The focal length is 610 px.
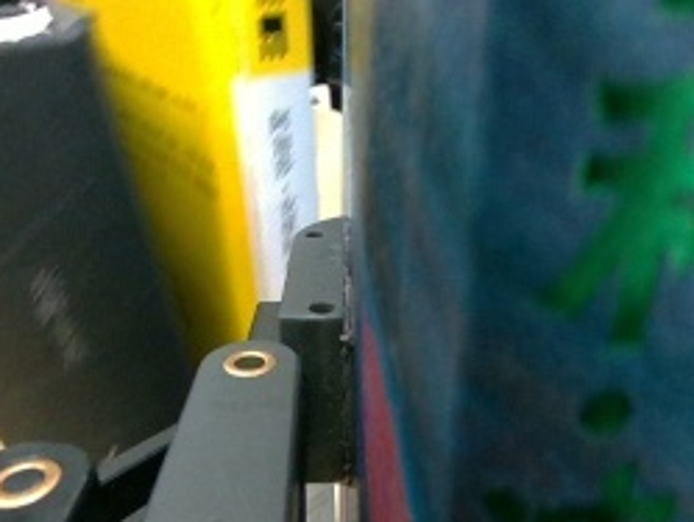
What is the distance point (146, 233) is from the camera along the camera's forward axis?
4.30 inches

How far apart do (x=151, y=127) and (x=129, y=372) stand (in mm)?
67

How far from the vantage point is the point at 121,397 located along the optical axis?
11.6cm

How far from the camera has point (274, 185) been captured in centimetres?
12.0

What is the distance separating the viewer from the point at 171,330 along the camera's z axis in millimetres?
119

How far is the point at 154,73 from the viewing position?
14.1cm

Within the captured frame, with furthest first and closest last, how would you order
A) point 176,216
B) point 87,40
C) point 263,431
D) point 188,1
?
point 176,216
point 188,1
point 87,40
point 263,431

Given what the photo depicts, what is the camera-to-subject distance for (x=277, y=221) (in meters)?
0.123

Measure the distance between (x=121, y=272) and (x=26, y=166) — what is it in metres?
0.023

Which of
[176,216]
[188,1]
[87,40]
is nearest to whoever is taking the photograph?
[87,40]

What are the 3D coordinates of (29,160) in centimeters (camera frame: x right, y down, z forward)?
(-4.8, -1.5, 9.3)

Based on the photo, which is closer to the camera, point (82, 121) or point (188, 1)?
point (82, 121)

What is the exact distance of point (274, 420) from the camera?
0.218 ft

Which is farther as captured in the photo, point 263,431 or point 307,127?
point 307,127

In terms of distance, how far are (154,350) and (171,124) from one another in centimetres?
5.4

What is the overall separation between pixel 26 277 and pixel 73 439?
3.5cm

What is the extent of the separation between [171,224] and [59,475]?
106 millimetres

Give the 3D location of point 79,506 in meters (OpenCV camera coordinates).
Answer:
(-0.026, 0.024, 0.058)

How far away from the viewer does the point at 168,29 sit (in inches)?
5.04

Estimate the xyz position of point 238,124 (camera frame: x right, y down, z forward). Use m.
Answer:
(-0.020, -0.025, 0.113)

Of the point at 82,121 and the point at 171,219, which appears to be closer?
the point at 82,121

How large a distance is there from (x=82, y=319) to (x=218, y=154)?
1.61 inches

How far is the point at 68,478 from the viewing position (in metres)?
0.061
